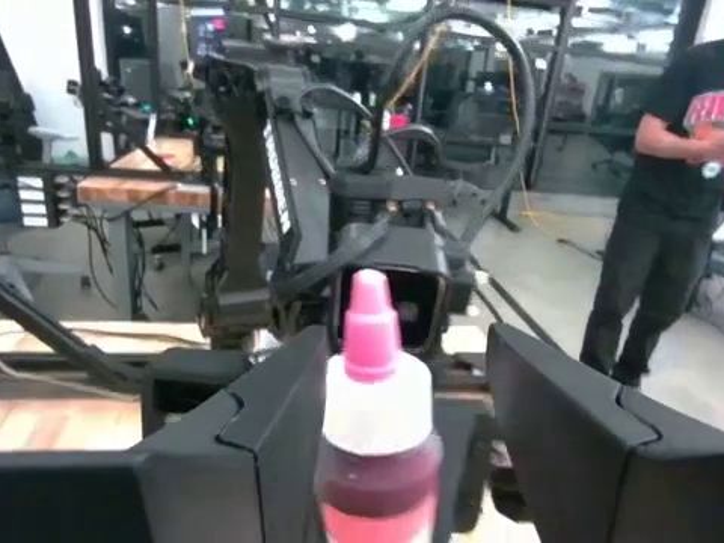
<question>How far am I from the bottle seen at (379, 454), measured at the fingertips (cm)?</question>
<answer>around 2.7 cm</answer>
